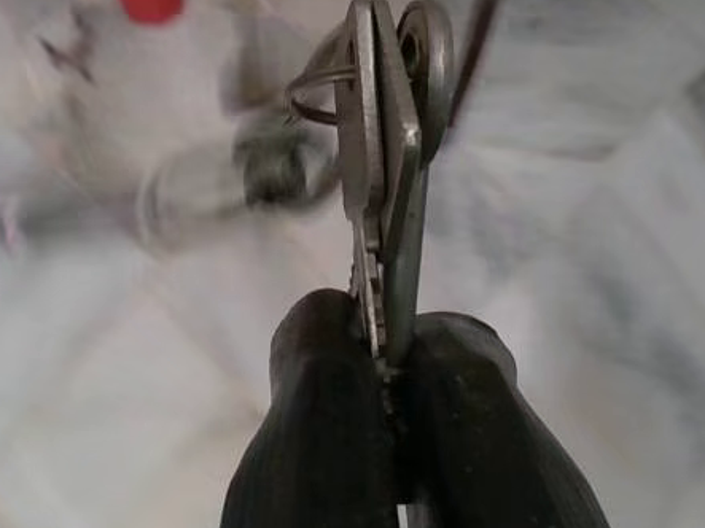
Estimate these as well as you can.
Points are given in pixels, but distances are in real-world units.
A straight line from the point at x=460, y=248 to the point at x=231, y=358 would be 0.283 metres long.
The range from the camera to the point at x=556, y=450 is 0.065 metres.
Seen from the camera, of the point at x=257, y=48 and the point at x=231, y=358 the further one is the point at x=257, y=48.
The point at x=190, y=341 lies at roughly 0.699 metres from the camera.
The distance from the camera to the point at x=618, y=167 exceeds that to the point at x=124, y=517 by 0.141 metres.
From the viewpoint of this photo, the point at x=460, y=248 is 0.738 metres away.
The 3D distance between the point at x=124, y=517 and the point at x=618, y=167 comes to 0.688 metres.
